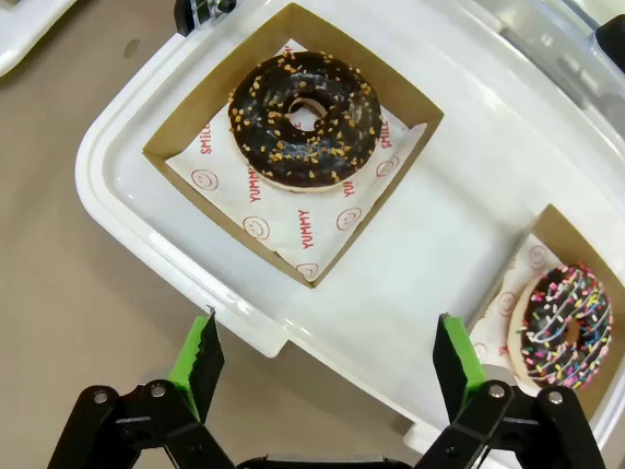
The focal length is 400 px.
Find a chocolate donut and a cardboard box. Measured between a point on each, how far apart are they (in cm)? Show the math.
Chocolate donut: pixel (298, 160), depth ≈ 21.8 cm
Cardboard box: pixel (295, 23), depth ≈ 25.2 cm
Gap in the image plane ≈ 10.3 cm
Depth gap = 25.2 − 21.8 = 3.4 cm
Distance = √(gap in the image plane² + depth gap²) = √(10.3² + 3.4²) = 10.8 cm
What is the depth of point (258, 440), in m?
0.23
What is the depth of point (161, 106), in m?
0.24
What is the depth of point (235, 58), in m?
0.23
